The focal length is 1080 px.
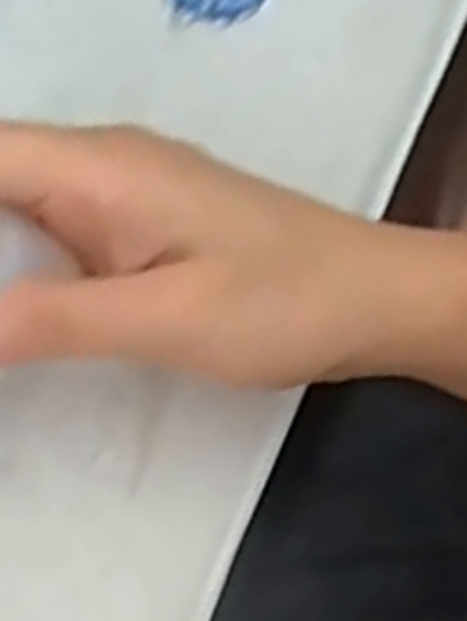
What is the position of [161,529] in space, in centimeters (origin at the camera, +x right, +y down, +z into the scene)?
(-1.9, 5.7, 27.7)

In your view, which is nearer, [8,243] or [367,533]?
[8,243]

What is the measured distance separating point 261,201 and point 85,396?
0.245 feet

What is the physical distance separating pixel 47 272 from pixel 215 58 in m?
0.109

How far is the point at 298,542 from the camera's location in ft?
1.221

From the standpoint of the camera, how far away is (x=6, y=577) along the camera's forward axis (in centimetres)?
27.2

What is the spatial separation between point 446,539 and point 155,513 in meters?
0.124

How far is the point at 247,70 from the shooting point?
1.056 ft

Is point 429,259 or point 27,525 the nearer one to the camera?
point 429,259

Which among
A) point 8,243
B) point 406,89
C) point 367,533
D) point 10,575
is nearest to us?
point 8,243

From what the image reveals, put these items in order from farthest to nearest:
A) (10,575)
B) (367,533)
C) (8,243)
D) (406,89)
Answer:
(367,533) > (406,89) > (10,575) > (8,243)

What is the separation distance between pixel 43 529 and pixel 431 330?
0.364 ft

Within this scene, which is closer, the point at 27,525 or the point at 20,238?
the point at 20,238

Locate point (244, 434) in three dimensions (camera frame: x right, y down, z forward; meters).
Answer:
(0.003, 0.033, 0.284)

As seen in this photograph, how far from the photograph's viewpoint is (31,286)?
24.3cm

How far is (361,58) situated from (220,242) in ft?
0.355

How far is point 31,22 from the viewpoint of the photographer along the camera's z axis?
1.087 ft

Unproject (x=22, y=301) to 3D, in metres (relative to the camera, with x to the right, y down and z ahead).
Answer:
(-0.047, -0.002, 0.243)

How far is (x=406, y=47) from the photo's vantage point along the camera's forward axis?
0.327 metres

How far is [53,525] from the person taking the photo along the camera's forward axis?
276 mm

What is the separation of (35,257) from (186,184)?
37mm

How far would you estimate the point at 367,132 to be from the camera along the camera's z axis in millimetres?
316

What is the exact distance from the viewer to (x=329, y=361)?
24.9 centimetres
